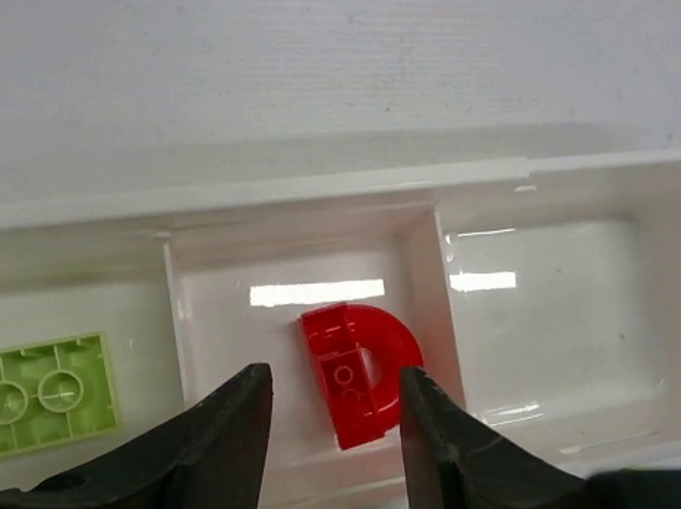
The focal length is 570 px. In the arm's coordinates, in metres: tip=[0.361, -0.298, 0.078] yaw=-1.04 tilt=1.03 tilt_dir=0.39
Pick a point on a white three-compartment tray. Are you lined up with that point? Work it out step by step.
White three-compartment tray: pixel (601, 300)
Spot straight below the gripper: (317, 380)
Error right in the picture ≈ 0.124 m
Error up in the picture ≈ 0.034 m
Picture right, in the arm's axes = (cos(yaw), sin(yaw)) = (cos(-1.04), sin(-1.04)) = (0.506, -0.862)
Picture up, in the arm's axes = (-sin(yaw), cos(yaw)) = (0.862, 0.506)
Move = error right · picture right + error up · picture up = 0.124 · (0.506, -0.862) + 0.034 · (0.862, 0.506) = (0.092, -0.090) m
Goal = tip + move = (0.361, -0.298) + (0.092, -0.090) = (0.453, -0.388) m
Distance to move = √(0.092² + (-0.090)²) = 0.129 m
Lined up (within 0.02 m)? 0.129 ≥ 0.02, so no
